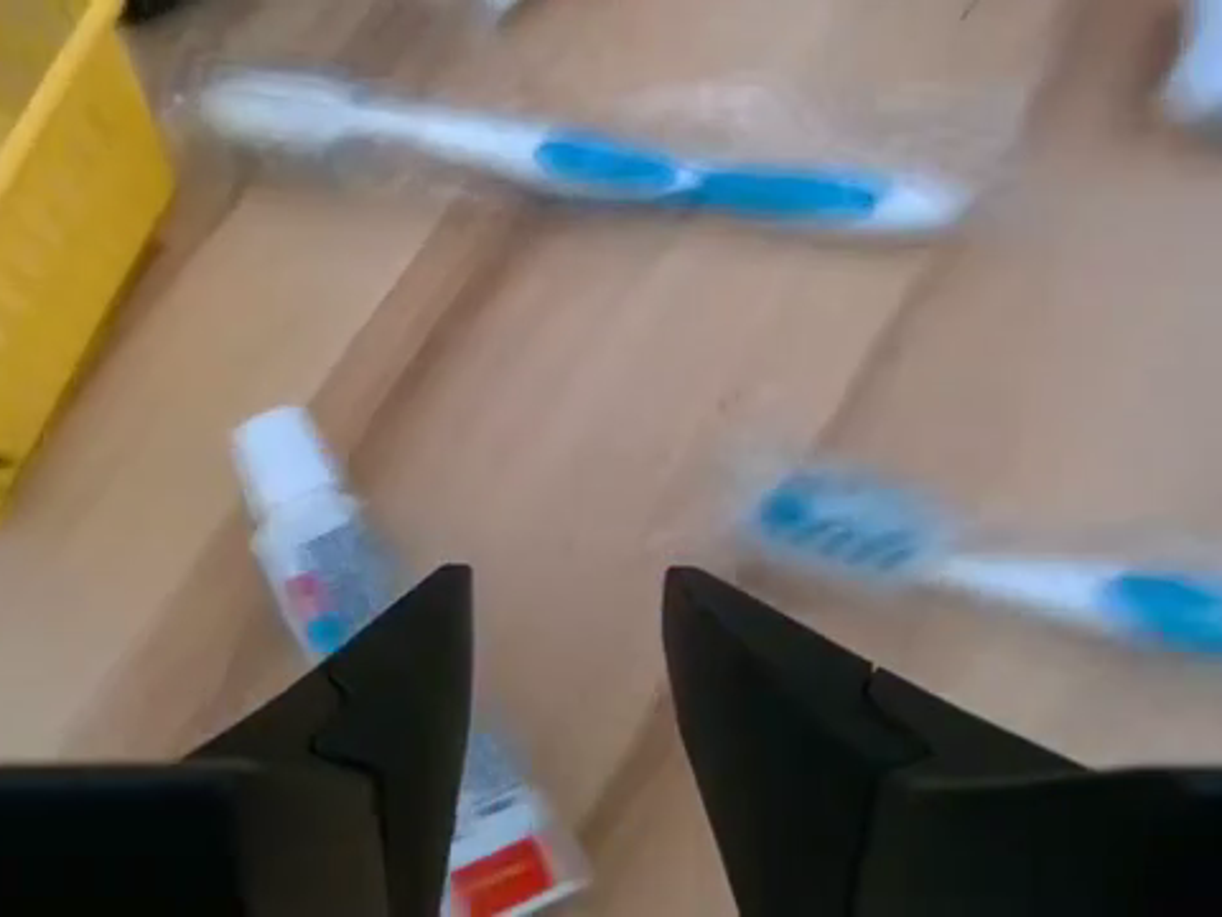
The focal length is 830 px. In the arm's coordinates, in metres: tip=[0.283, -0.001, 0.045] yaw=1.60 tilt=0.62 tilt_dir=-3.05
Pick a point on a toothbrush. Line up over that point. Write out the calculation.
Toothbrush: pixel (296, 113)
Spot straight below the gripper: (565, 637)
Gap right in the picture ~ -0.054 m
Gap up in the picture ~ 0.107 m
Picture right, in the arm's axes = (cos(yaw), sin(yaw)) = (cos(1.60), sin(1.60)) = (-0.029, 1.000)
Picture up, in the arm's axes = (-sin(yaw), cos(yaw)) = (-1.000, -0.029)
Move = gap right * picture right + gap up * picture up = -0.054 * (-0.029, 1.000) + 0.107 * (-1.000, -0.029) = (-0.105, -0.057) m
Goal = tip + move = (0.283, -0.001) + (-0.105, -0.057) = (0.178, -0.058) m
Distance to move = sqrt((-0.105)**2 + (-0.057)**2) = 0.119 m
Lined up already (within 0.02 m)? 0.119 >= 0.02, so no
